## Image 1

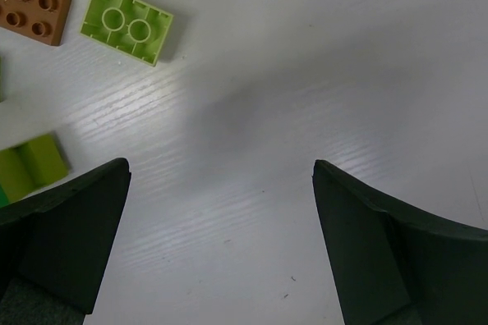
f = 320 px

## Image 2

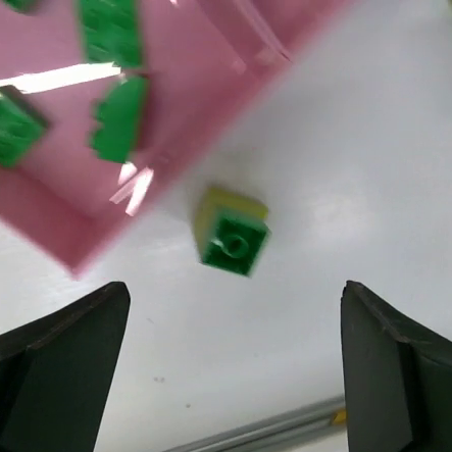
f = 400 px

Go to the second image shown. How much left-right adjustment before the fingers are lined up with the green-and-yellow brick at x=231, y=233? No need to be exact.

3 mm to the right

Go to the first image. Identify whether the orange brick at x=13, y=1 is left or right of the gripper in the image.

left

